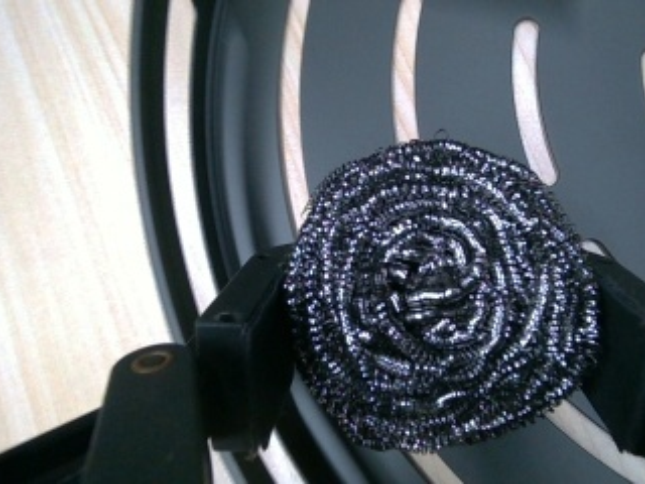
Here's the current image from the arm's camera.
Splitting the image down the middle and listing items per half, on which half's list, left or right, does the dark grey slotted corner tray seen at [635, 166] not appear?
left
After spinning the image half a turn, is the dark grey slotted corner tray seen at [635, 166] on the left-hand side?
yes
